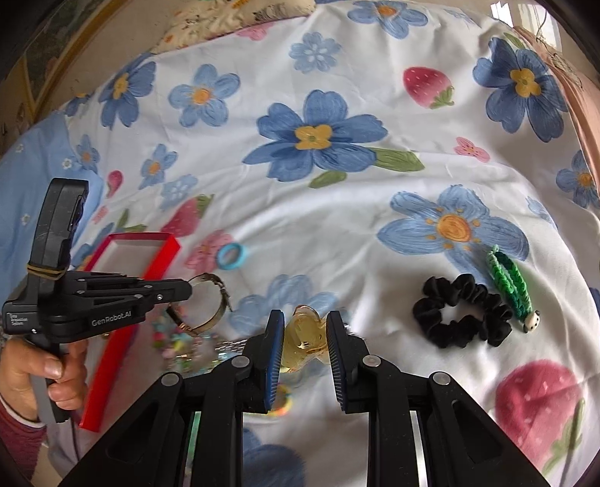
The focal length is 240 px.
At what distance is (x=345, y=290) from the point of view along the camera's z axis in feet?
0.67

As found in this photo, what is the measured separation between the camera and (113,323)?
0.359ft

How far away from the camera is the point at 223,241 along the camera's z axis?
29.8cm

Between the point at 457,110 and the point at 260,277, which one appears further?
the point at 457,110

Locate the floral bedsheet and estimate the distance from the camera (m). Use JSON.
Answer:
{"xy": [336, 223], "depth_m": 0.263}

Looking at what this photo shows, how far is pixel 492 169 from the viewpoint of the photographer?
289mm

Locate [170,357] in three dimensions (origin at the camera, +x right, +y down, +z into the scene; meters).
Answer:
(-0.129, 0.111, 0.187)

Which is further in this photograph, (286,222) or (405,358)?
(286,222)

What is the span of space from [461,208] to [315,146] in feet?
0.96

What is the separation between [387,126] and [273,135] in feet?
0.78

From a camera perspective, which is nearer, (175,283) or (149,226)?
(175,283)

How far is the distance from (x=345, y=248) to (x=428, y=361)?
132 mm

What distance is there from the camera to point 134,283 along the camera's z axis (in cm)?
18.0

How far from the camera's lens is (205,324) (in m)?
0.21

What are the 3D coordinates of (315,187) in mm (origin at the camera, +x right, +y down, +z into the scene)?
(21, -80, 327)

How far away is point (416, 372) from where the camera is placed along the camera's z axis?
5.20 inches

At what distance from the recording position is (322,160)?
39.1 cm

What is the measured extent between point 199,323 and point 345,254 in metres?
0.17
